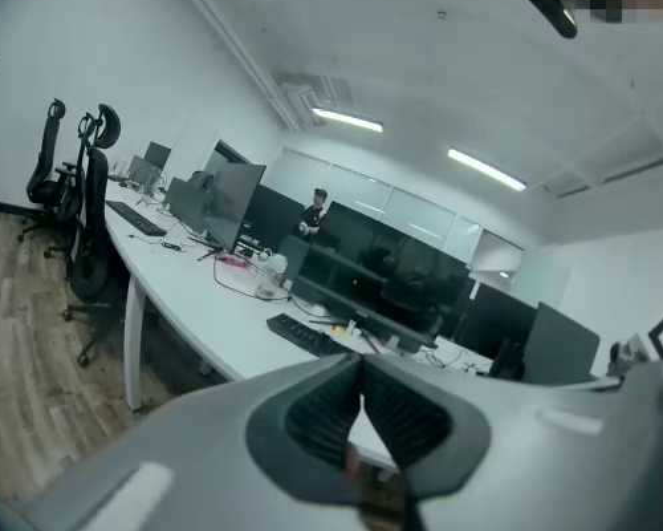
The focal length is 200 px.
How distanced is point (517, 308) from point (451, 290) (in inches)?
23.58

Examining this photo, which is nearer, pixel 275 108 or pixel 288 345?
pixel 288 345

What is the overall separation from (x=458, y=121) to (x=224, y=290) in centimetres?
351.1

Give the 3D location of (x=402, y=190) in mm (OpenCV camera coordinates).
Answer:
(1202, -1291, 3142)

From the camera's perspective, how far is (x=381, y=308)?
75.1cm

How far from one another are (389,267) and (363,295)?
14.7cm

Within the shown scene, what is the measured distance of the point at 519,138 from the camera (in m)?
1.772

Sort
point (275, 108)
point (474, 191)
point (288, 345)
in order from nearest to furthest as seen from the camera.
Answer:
point (288, 345), point (474, 191), point (275, 108)

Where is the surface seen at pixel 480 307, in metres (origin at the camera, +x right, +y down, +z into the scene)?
(0.800, 0.238, 0.900)

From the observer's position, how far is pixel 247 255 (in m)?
1.169

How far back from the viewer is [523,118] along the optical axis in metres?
1.469

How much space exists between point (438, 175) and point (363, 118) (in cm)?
159.6

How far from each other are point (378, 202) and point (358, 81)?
79.35 inches

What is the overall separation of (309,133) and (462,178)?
3075 millimetres

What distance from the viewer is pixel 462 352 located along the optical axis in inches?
43.58

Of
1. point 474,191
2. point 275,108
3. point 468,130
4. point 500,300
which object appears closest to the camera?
point 500,300

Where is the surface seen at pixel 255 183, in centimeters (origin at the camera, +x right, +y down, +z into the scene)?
(-29.9, -31.0, 72.0)

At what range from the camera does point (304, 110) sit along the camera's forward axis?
321.9cm

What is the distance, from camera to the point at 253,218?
1337mm

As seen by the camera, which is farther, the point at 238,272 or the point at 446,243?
the point at 446,243

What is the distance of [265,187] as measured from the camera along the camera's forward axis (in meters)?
1.318

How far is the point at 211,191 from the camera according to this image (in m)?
1.122

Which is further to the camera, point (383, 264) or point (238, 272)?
point (238, 272)
